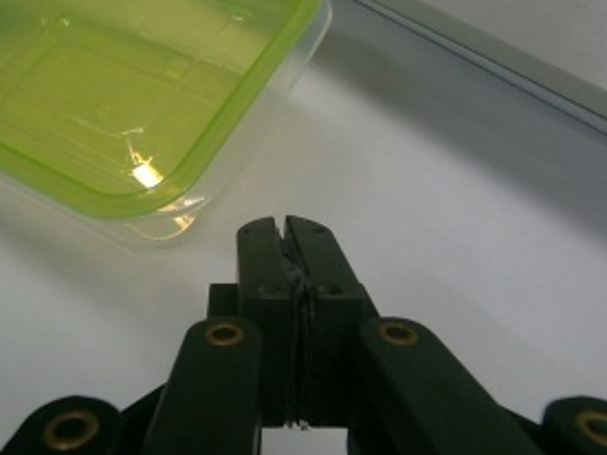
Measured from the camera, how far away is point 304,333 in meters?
0.08

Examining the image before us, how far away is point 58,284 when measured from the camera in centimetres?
15.5

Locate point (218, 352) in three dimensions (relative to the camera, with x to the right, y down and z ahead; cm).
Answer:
(-1.2, 1.8, 6.8)

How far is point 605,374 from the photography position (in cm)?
14.8

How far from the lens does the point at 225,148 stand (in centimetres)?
18.1

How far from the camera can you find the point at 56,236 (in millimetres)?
163

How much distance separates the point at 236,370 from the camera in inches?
2.54

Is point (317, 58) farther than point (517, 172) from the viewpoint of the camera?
Yes

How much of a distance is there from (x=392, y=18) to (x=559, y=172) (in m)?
0.09

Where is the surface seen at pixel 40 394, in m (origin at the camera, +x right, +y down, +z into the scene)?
(-0.081, 0.052, 0.137)

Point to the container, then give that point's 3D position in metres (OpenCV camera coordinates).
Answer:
(71, 75), at (-0.100, -0.066, 0.194)

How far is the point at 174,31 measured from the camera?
8.15 inches

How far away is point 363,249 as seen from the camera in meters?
0.16

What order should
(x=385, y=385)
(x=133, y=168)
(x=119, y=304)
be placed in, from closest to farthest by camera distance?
(x=385, y=385) < (x=119, y=304) < (x=133, y=168)

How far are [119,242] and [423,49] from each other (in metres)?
0.14

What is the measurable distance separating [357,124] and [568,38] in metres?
0.08

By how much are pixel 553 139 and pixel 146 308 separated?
157 millimetres
